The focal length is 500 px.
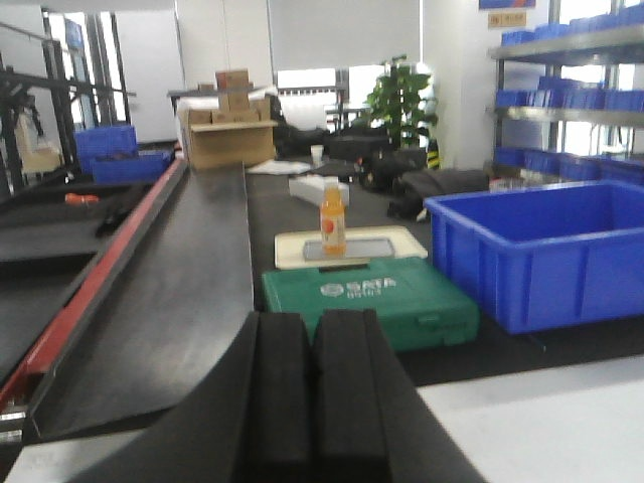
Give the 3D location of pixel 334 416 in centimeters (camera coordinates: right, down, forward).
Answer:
(0.4, 3.3, 8.3)

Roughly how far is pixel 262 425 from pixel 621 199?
127.8 cm

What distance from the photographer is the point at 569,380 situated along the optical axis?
0.781 m

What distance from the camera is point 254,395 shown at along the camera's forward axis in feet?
0.291

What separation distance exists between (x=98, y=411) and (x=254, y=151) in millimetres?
2142

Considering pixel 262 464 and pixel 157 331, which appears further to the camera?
pixel 157 331

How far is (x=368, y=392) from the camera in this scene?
88 millimetres

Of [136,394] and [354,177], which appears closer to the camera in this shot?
[136,394]

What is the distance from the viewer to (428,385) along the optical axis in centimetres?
79.2

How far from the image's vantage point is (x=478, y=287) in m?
0.922

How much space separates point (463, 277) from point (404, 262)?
11.8cm

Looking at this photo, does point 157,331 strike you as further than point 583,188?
No

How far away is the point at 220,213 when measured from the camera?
5.416 ft

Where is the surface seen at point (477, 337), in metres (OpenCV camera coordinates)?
(0.283, 0.201, 0.852)

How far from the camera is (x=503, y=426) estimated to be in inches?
27.35

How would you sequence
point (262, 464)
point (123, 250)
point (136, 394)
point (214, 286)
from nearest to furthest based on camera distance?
1. point (262, 464)
2. point (136, 394)
3. point (214, 286)
4. point (123, 250)

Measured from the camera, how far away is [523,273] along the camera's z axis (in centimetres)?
81.5

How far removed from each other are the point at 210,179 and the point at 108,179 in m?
0.944

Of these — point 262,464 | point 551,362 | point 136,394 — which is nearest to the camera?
point 262,464

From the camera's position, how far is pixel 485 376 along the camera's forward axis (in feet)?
2.635

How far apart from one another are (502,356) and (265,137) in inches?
83.10

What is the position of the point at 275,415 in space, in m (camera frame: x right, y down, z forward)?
(-0.006, 0.033, 0.085)

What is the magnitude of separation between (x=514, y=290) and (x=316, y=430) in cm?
82.0
